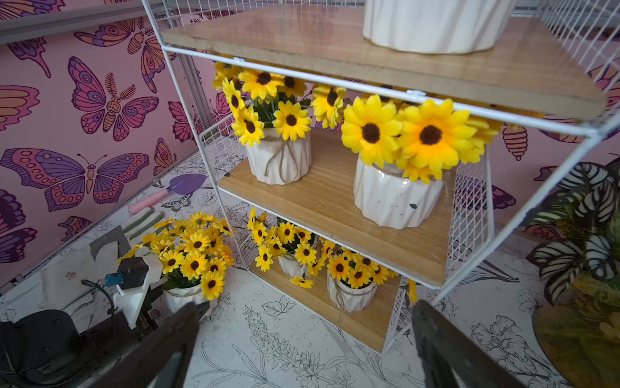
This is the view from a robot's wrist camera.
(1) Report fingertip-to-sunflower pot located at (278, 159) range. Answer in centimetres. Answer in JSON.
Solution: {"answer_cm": 19.6}
